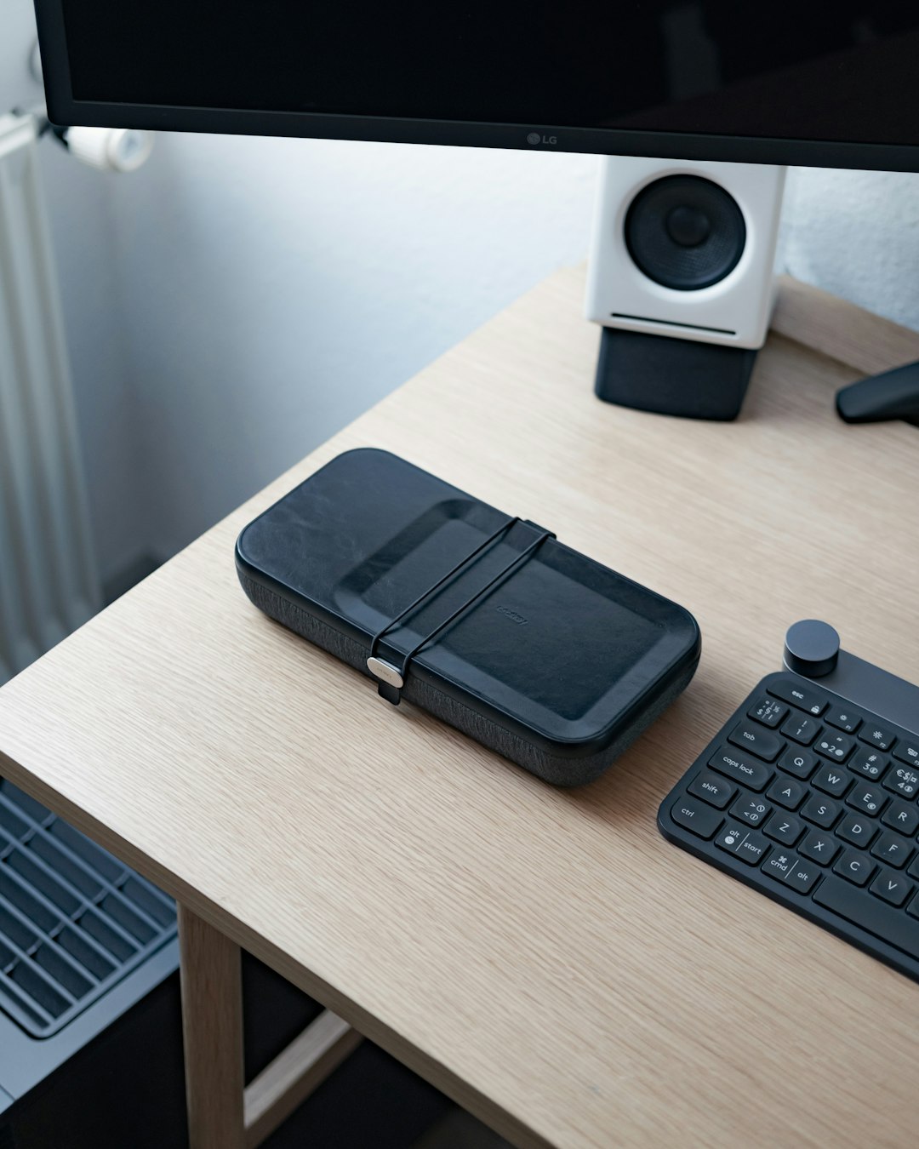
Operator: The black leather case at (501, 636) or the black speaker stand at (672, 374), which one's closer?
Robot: The black leather case is closest.
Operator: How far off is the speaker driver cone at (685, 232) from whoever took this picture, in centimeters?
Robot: The speaker driver cone at (685, 232) sits about 108.5 centimeters away.
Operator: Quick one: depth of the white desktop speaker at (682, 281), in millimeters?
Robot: Close to 1094 millimeters.
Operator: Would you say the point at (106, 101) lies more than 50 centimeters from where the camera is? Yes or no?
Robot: Yes
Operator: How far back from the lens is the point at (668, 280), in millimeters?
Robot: 1096 millimeters or so.
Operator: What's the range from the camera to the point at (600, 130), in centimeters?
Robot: The camera is 97.2 centimeters from the point at (600, 130).
